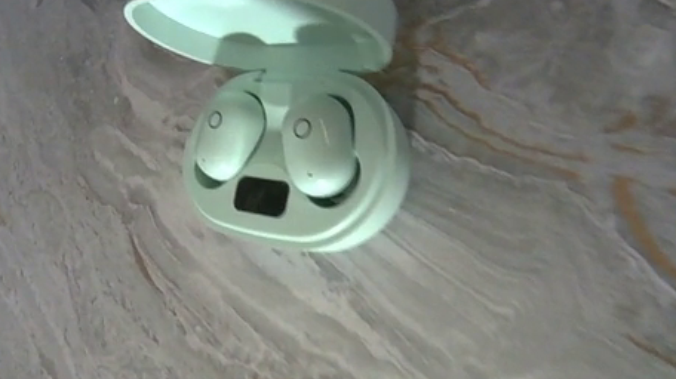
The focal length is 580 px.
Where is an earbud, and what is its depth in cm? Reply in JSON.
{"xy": [317, 125], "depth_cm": 11.9}
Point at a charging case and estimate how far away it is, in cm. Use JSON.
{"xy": [291, 18], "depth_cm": 12.8}
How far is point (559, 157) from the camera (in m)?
0.115
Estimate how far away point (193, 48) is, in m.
0.141
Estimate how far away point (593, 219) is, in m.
0.110
